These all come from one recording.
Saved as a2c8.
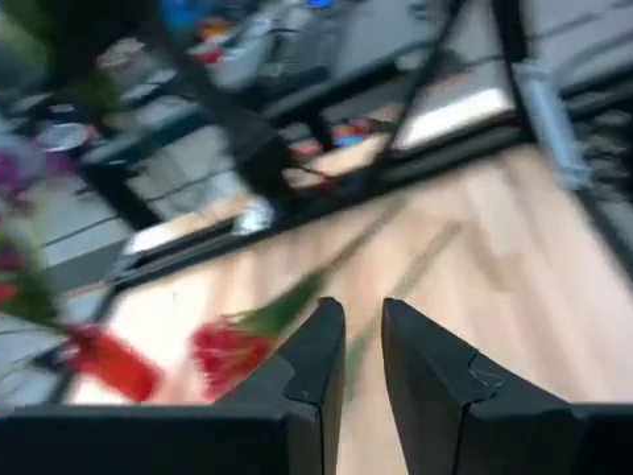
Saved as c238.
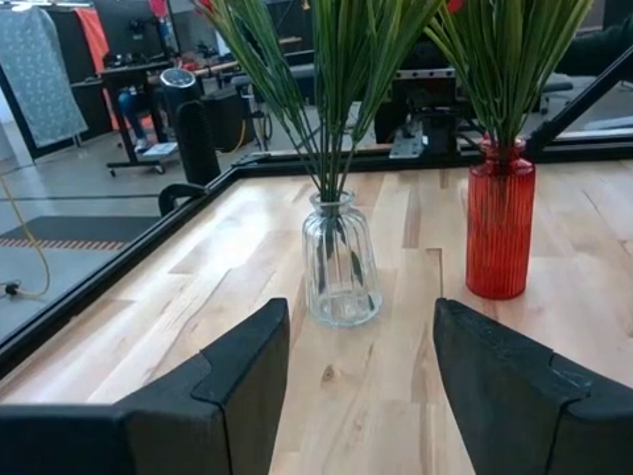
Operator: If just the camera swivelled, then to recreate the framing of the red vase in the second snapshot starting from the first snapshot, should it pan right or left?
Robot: left
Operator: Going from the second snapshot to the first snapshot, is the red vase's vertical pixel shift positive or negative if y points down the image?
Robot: positive
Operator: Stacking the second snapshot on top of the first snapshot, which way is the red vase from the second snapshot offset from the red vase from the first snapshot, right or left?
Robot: right
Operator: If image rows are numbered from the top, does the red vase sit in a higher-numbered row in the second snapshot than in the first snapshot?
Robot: no
